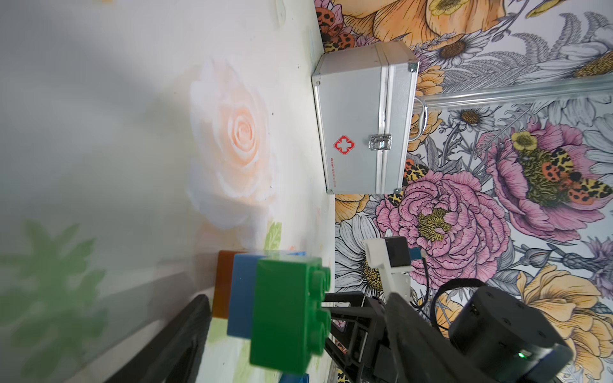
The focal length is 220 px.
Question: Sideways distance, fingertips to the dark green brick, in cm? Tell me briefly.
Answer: Just about 0.5 centimetres to the left.

